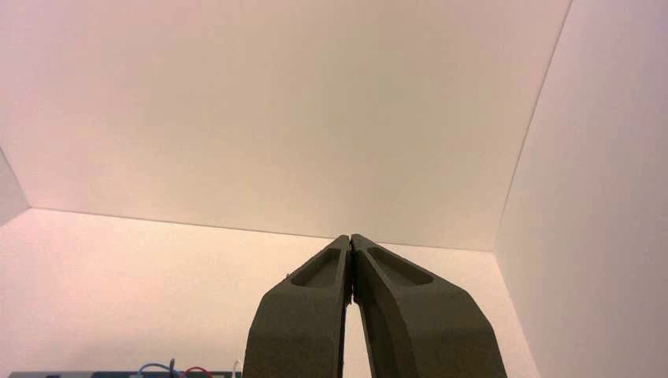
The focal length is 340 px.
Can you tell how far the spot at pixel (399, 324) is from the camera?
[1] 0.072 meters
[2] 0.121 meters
1
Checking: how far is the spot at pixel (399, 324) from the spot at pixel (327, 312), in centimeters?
1.6 centimeters.
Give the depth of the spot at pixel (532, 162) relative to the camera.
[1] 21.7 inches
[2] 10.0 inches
1
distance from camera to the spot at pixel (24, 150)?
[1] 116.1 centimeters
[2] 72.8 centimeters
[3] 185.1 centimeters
2
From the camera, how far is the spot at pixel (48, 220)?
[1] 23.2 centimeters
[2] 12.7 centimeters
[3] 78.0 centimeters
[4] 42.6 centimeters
3
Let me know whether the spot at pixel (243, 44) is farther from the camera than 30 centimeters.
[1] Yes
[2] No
1
